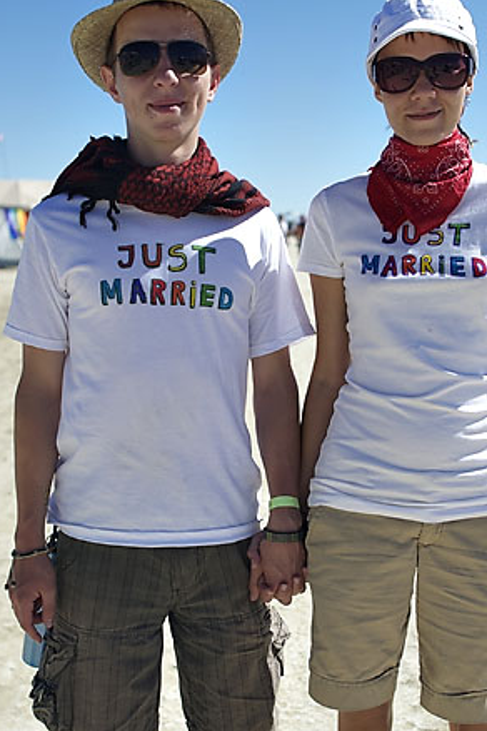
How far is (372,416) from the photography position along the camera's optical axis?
2247 mm

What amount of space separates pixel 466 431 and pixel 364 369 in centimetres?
27

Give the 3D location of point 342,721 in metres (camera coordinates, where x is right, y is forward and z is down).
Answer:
(0.23, 2.28, 0.83)

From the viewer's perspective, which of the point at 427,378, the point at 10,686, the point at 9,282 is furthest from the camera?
the point at 9,282

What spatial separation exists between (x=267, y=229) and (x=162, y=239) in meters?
0.28

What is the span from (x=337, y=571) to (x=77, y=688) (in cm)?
65

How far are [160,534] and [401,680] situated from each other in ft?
6.42

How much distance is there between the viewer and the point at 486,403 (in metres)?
2.26

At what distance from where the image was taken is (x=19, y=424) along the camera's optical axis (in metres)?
2.35

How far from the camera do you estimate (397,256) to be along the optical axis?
2214mm

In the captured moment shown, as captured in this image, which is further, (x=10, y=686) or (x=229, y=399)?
(x=10, y=686)

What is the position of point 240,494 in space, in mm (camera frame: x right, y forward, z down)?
(-5, 2329, 303)

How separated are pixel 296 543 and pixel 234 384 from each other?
40 cm

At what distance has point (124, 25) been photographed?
2461 millimetres

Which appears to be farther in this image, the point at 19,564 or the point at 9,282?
the point at 9,282

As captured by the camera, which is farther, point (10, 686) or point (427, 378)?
point (10, 686)

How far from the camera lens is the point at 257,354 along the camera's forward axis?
94.5 inches

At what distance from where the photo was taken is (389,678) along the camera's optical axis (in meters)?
2.26

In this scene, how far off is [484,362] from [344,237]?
43 centimetres

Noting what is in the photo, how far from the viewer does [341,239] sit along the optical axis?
89.7 inches

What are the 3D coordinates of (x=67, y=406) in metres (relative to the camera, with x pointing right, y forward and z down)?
(-0.41, 2.36, 0.10)

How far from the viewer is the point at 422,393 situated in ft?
7.26

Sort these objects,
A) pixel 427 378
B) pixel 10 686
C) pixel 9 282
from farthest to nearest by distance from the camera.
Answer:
1. pixel 9 282
2. pixel 10 686
3. pixel 427 378
